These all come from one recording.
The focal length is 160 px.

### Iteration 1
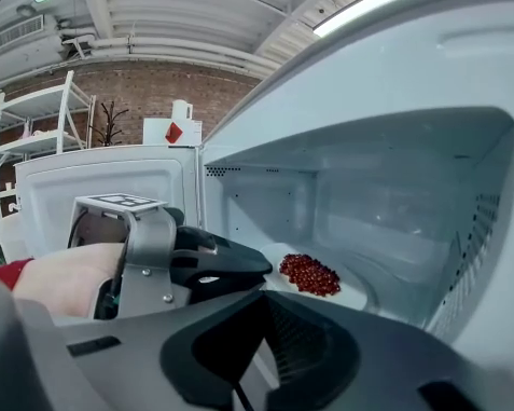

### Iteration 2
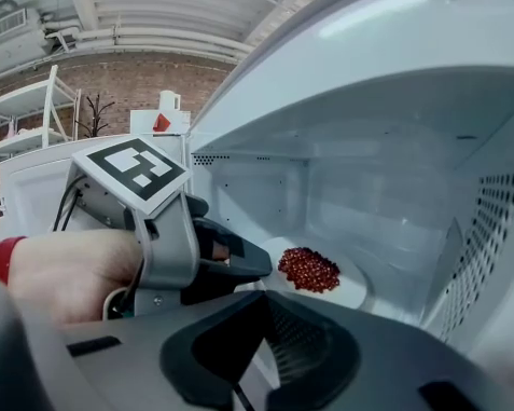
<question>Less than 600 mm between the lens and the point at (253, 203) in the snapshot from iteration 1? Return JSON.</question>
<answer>{"answer": true}</answer>
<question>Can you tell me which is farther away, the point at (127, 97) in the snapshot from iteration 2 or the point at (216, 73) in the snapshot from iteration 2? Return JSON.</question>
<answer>{"answer": "point at (216, 73) in the snapshot from iteration 2"}</answer>
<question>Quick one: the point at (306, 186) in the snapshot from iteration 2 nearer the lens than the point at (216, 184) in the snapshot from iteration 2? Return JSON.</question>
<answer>{"answer": false}</answer>
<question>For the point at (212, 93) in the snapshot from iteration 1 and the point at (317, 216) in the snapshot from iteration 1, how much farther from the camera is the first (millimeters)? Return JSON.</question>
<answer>{"answer_mm": 1519}</answer>
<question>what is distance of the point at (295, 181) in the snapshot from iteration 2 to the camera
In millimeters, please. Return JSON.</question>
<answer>{"answer_mm": 315}</answer>
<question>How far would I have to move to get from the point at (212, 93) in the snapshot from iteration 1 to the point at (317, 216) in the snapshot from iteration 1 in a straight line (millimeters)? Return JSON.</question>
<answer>{"answer_mm": 2250}</answer>
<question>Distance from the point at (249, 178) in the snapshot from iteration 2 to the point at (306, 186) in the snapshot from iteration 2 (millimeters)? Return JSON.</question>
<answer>{"answer_mm": 131}</answer>
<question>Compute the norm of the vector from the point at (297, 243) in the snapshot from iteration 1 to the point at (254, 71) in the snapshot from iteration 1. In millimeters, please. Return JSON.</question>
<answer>{"answer_mm": 2449}</answer>
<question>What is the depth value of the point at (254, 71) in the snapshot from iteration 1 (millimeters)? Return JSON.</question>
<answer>{"answer_mm": 1861}</answer>
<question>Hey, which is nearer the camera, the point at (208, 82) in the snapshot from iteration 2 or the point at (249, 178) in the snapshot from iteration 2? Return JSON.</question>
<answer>{"answer": "point at (249, 178) in the snapshot from iteration 2"}</answer>
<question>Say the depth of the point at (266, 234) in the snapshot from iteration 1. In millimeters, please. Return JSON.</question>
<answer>{"answer_mm": 312}</answer>
